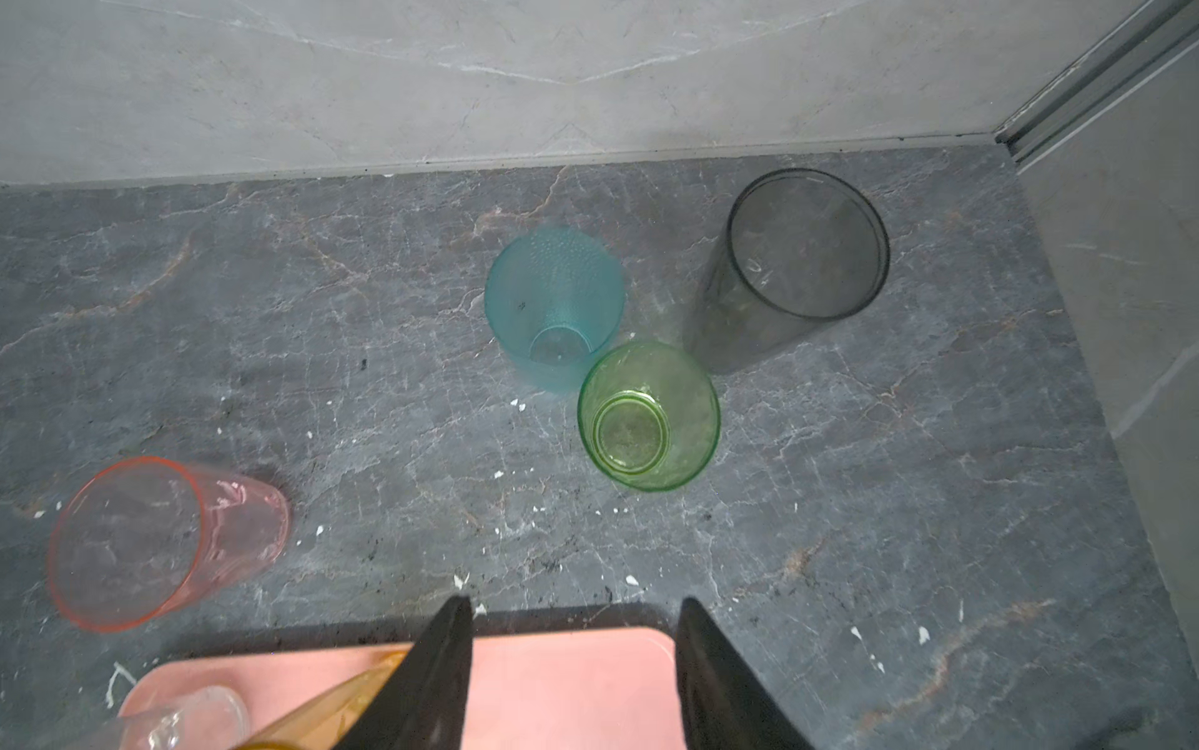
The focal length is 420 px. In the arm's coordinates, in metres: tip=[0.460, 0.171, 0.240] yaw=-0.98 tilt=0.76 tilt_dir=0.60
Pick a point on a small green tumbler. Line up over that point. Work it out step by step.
Small green tumbler: pixel (647, 417)
Spot straight below the gripper: (571, 542)
Gap right in the picture ≈ 0.060 m
Gap up in the picture ≈ 0.088 m
Picture right, in the arm's axes = (cos(yaw), sin(yaw)) = (cos(-0.98), sin(-0.98)) = (0.557, -0.830)
Picture up, in the arm's axes = (-sin(yaw), cos(yaw)) = (0.830, 0.557)
Move = gap right × picture right + gap up × picture up = 0.060 × (0.557, -0.830) + 0.088 × (0.830, 0.557) = (0.106, -0.001) m
Target = tip + move = (0.460, 0.171) + (0.106, -0.001) = (0.566, 0.170) m
Distance to move = √(0.106² + (-0.001)²) = 0.106 m
Already lined up (within 0.02 m)? 0.106 ≥ 0.02, so no
